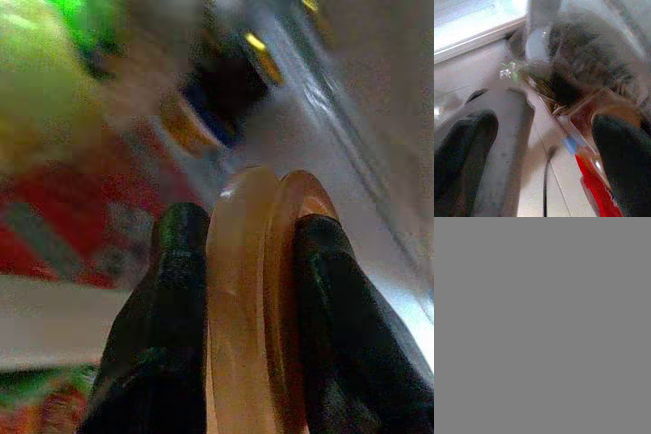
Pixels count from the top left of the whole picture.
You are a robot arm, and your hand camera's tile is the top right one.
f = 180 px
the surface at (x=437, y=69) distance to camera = 538 millimetres
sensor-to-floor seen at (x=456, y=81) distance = 549 millimetres
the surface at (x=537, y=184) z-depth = 563 millimetres
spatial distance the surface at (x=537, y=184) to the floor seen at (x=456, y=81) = 402 millimetres
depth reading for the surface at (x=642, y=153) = 67 millimetres
